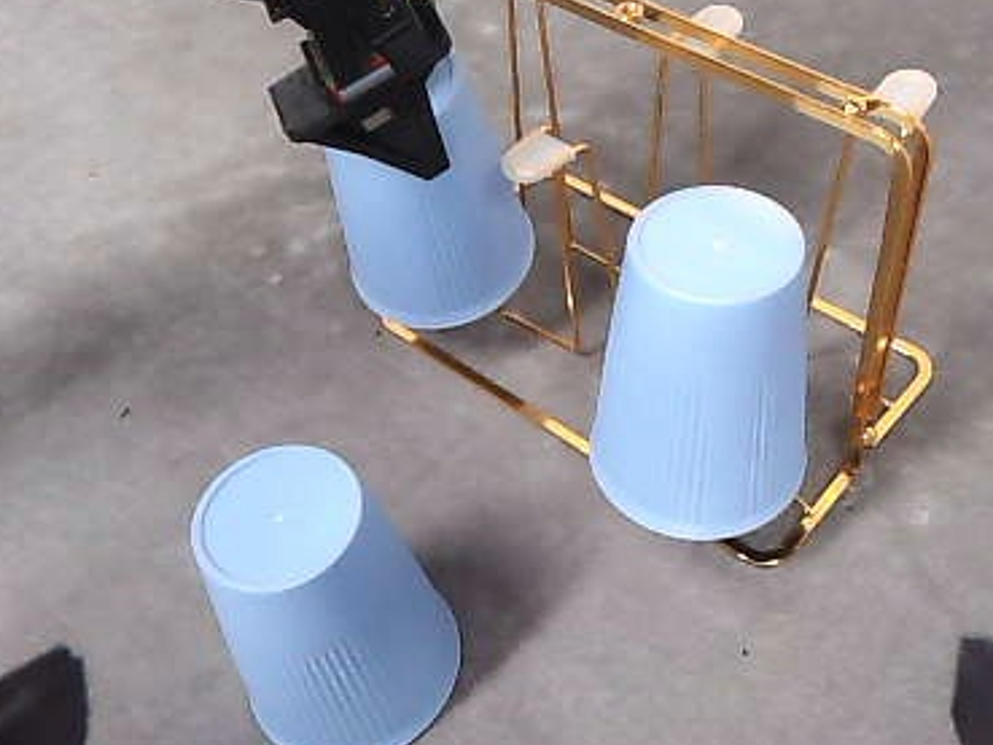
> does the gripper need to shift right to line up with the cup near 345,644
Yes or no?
No
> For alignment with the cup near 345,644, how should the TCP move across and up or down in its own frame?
Left by 57 millimetres, then down by 149 millimetres
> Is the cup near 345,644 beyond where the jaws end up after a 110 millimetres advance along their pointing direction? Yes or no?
Yes
